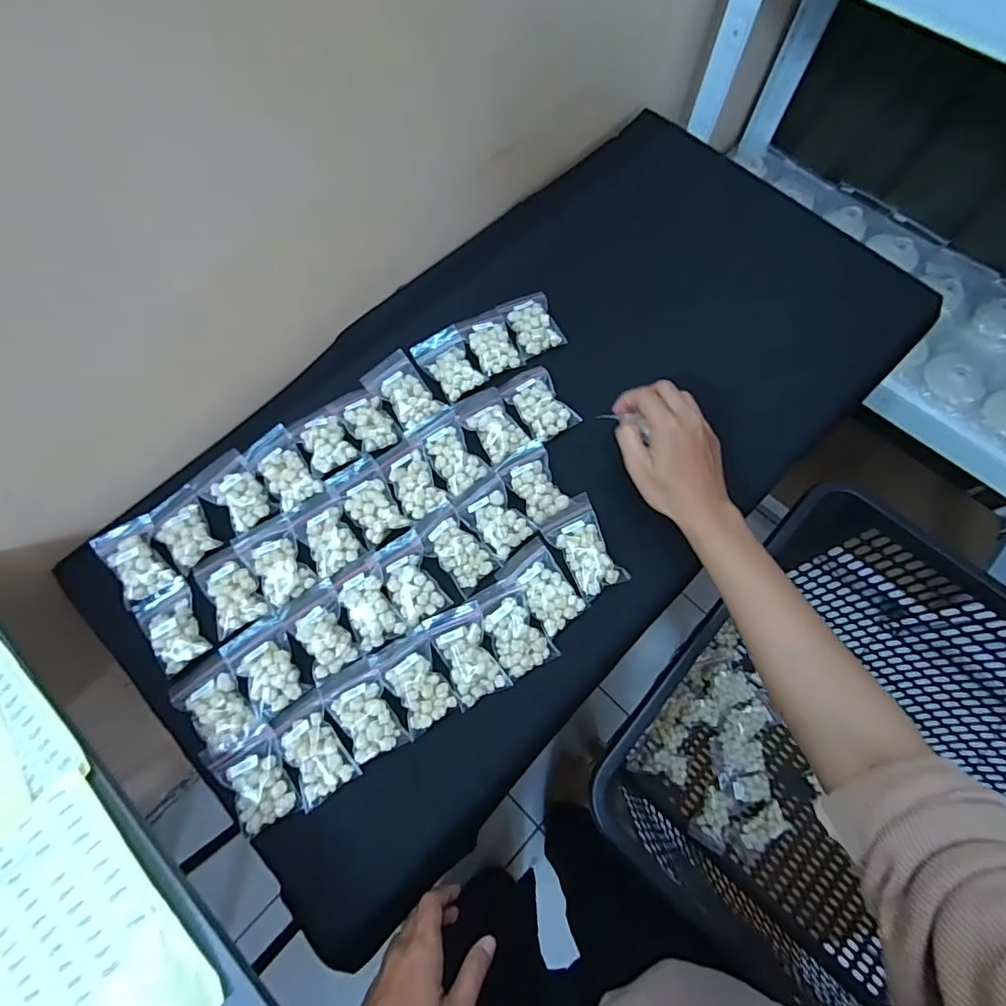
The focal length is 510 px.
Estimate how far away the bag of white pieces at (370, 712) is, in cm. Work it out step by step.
Edges: (343, 670), (387, 752)
Physical size ≈ 7.1 cm
Size in pixels = √((387 - 343)² + (752 - 670)²) = 93 px
Depth = focal length · physical size / size in pixels = 510 · 7.1 / 93 = 38.9 cm
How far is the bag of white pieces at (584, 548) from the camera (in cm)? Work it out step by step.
Edges: (574, 497), (623, 582)
Physical size ≈ 8.2 cm
Size in pixels = √((623 - 574)² + (582 - 497)²) = 98 px
Depth = focal length · physical size / size in pixels = 510 · 8.2 / 98 = 42.7 cm
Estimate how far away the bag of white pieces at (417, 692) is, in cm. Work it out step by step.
Edges: (395, 642), (437, 722)
Physical size ≈ 7.1 cm
Size in pixels = √((437 - 395)² + (722 - 642)²) = 90 px
Depth = focal length · physical size / size in pixels = 510 · 7.1 / 90 = 40.2 cm
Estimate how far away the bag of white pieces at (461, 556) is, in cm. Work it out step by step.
Edges: (426, 516), (481, 584)
Physical size ≈ 7.3 cm
Size in pixels = √((481 - 426)² + (584 - 516)²) = 87 px
Depth = focal length · physical size / size in pixels = 510 · 7.3 / 87 = 42.8 cm
